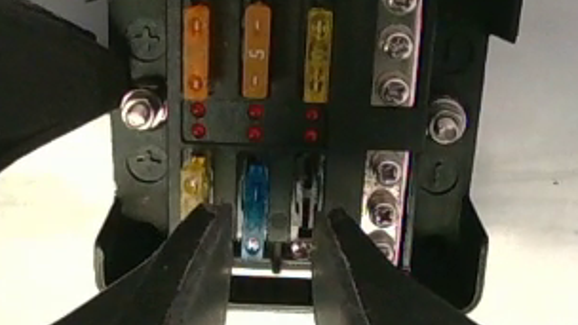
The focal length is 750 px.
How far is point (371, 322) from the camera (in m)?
0.086
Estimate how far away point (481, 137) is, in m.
0.198
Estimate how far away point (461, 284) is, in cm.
17.9
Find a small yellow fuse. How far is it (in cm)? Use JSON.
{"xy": [320, 27], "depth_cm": 15.8}
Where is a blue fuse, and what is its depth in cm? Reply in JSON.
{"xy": [255, 179], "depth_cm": 17.3}
